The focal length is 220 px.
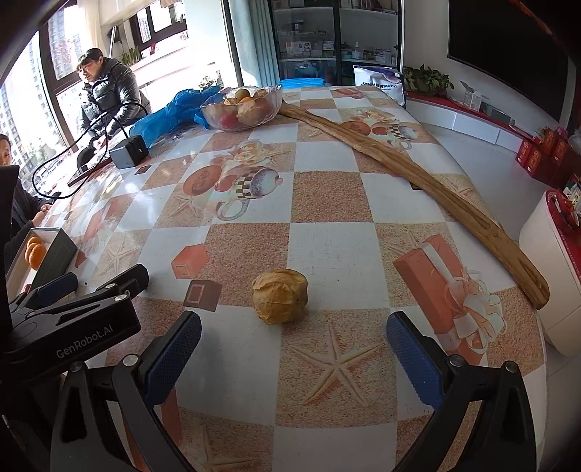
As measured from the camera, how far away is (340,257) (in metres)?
0.142

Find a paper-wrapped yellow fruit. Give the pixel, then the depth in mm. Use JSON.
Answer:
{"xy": [280, 297], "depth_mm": 104}

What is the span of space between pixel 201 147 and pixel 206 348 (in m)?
0.259

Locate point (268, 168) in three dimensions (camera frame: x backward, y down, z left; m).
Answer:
(-0.211, -0.078, 0.024)

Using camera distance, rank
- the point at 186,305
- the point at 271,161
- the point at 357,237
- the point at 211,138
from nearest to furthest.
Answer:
the point at 186,305 < the point at 357,237 < the point at 271,161 < the point at 211,138

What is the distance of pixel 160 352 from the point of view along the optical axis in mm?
70

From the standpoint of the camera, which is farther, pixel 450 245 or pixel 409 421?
pixel 450 245

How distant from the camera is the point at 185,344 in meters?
0.090

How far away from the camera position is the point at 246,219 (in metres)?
0.169

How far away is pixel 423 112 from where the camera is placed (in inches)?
51.67

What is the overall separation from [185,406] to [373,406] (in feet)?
0.329

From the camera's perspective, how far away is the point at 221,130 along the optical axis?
294mm

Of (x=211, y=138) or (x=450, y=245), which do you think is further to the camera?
(x=211, y=138)

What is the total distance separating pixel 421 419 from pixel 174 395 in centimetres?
13.5

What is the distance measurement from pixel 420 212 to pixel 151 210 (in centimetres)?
25.1

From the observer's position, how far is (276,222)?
0.166 metres

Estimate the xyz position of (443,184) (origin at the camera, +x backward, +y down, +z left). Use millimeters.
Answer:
(-174, -61, -145)

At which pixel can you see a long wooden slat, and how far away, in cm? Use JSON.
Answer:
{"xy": [417, 178], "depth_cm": 17.0}

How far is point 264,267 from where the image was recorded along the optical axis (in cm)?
14.2
